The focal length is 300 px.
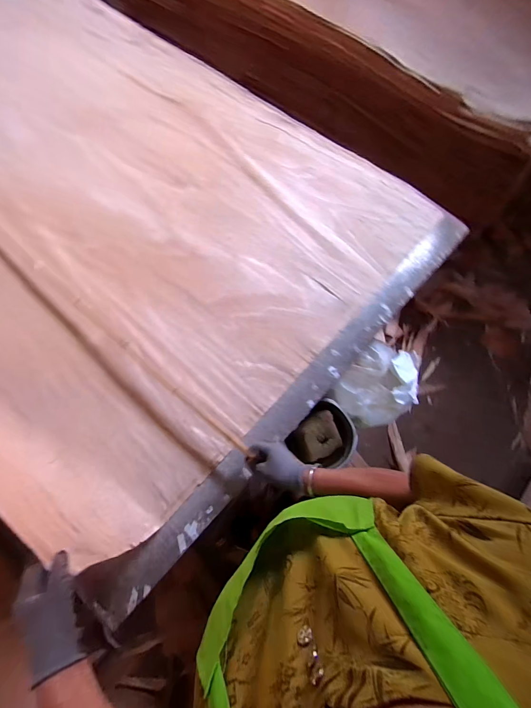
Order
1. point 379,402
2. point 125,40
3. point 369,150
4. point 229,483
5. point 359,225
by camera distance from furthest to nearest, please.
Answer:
point 369,150
point 125,40
point 359,225
point 379,402
point 229,483

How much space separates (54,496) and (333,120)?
213.3cm

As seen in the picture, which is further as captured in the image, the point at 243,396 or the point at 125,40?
the point at 125,40

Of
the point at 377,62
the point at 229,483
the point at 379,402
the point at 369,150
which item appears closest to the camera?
the point at 229,483

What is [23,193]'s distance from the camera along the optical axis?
0.872m

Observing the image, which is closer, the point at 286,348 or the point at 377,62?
the point at 286,348

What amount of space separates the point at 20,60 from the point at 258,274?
4.242 ft

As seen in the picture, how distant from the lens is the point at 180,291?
2.614ft

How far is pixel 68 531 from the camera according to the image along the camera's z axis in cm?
52.4

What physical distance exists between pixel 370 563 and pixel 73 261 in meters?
0.908

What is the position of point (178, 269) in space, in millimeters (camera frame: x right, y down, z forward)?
(-235, -228, 819)

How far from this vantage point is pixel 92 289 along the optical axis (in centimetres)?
77.2

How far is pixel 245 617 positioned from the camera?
0.977 feet

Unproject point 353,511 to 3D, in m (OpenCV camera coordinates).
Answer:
(0.096, 0.172, 0.331)

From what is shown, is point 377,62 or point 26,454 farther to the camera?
point 377,62

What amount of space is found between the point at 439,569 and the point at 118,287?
0.827 meters

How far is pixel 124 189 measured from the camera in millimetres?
889

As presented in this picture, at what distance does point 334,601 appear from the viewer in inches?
9.36

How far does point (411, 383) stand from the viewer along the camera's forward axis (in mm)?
790

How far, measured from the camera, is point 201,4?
1.759 m

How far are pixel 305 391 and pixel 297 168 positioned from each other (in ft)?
2.265

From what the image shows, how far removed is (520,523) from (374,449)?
128.4 centimetres

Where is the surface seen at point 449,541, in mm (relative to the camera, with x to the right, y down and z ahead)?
(139, 142, 229)
